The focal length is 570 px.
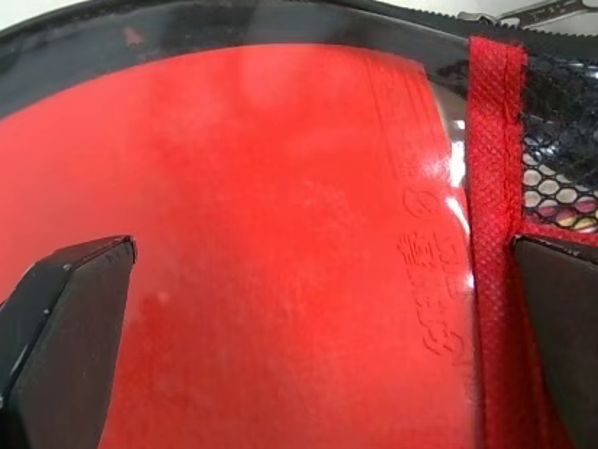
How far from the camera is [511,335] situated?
0.339 feet

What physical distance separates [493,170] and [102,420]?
0.268 feet

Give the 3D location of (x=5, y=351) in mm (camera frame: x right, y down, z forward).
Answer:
(-33, 14, 64)

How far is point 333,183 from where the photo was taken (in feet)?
0.387

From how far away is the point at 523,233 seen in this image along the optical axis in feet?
0.348

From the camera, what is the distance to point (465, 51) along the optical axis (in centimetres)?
11.7

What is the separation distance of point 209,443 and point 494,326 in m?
0.054

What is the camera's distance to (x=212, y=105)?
0.128 m

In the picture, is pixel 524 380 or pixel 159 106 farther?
pixel 159 106

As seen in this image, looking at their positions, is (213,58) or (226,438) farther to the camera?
(213,58)

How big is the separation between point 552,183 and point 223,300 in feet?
0.217

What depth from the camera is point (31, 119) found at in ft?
0.434

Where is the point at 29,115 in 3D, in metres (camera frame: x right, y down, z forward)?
(-0.064, -0.026, 0.132)

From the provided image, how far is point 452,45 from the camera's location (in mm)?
118

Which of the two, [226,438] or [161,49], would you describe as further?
[161,49]

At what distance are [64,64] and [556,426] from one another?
126mm

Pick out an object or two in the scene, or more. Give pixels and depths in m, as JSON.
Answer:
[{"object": "table tennis paddle", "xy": [248, 248], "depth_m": 0.115}]

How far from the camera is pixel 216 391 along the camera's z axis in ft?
0.340
